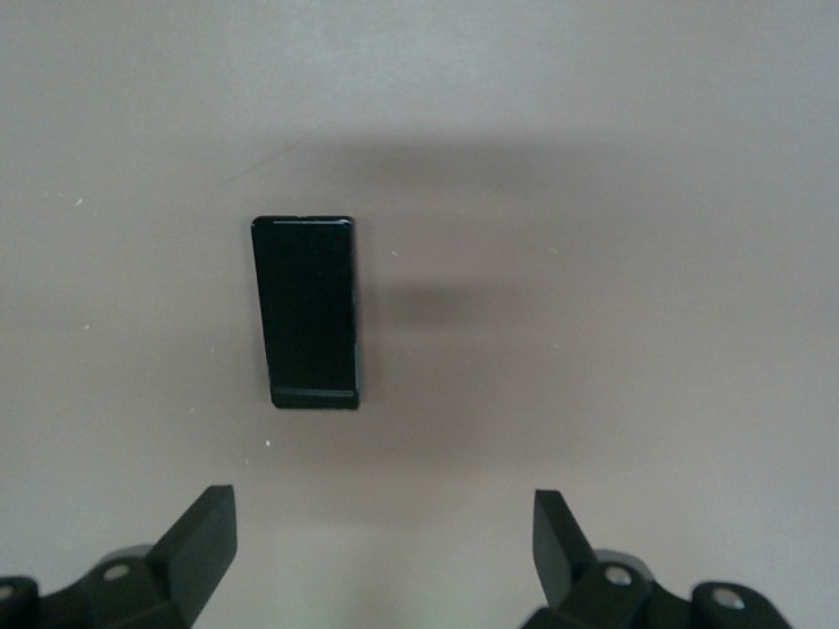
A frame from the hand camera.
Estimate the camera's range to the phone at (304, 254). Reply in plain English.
The distance from the camera to the phone at (304, 254) is 36.5 centimetres.
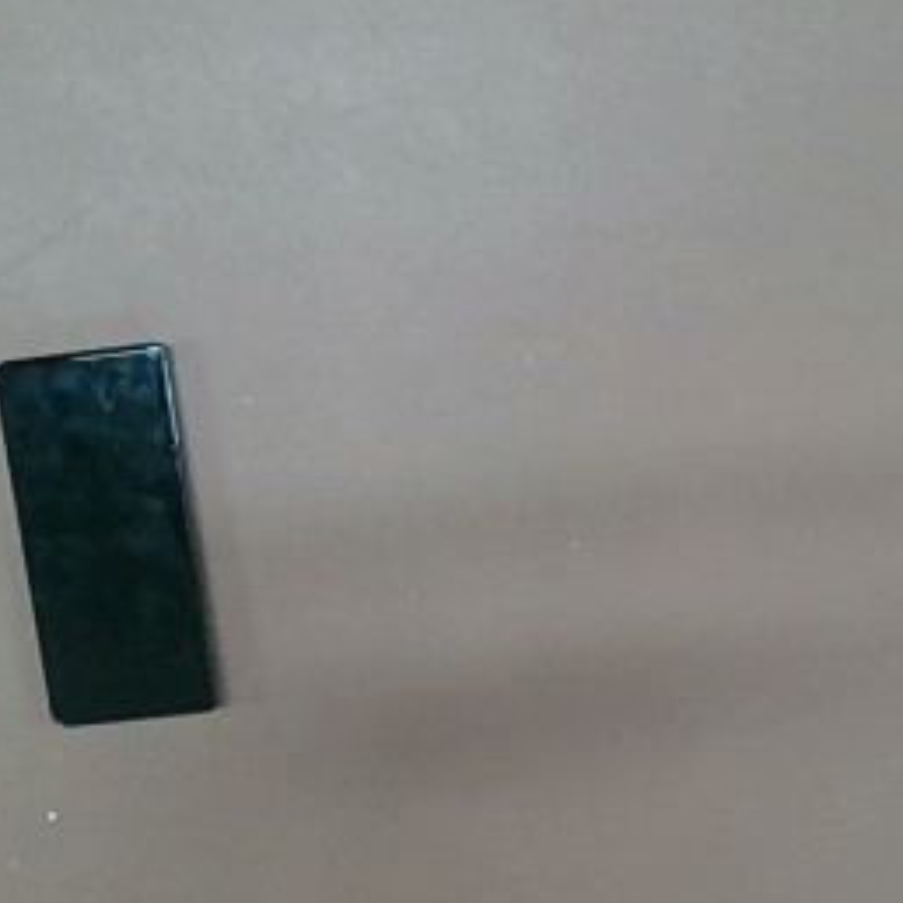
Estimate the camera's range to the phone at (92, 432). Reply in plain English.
The distance from the camera to the phone at (92, 432) is 56.3 centimetres.
